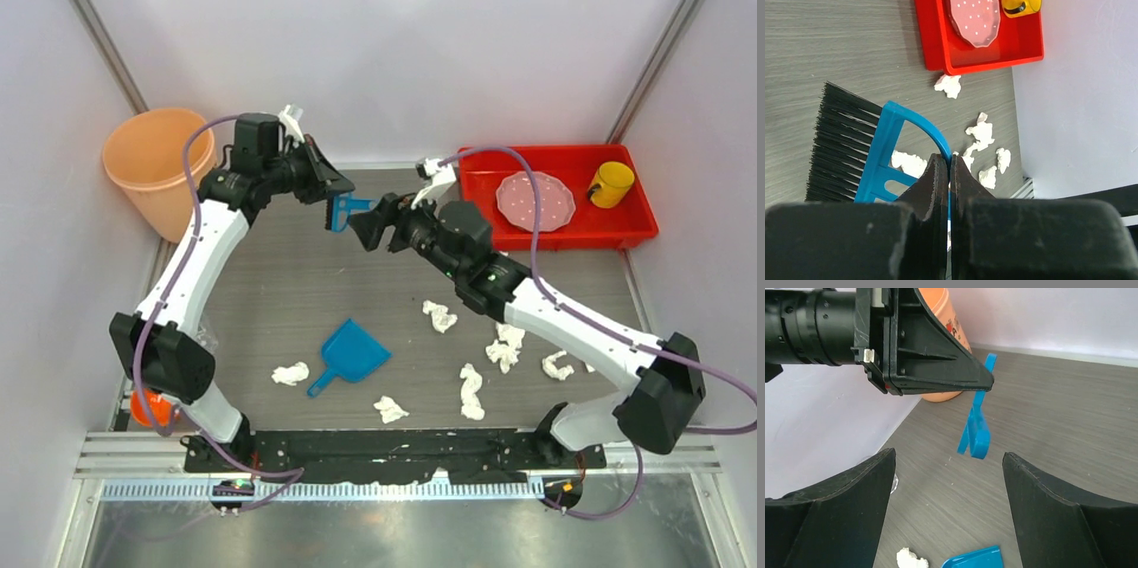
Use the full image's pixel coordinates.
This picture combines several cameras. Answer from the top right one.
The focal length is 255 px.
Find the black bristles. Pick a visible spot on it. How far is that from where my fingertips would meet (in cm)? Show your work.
Where the fingertips would meet: at (947, 158), depth ≈ 14.9 cm
Black bristles: at (844, 141), depth ≈ 14.7 cm
Ahead = object depth − fingertip depth = 14.7 − 14.9 = -0.2 cm
Right of the fingertips ≈ -6.0 cm
Down from the fingertips ≈ -1.0 cm
Straight-line distance = √(ahead² + right² + down²) = √((-0.2)² + (-6.0)² + (-1.0)²) = 6.1 cm
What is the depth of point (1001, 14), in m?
0.72
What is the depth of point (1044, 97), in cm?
80.4
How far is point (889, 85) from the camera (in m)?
0.47
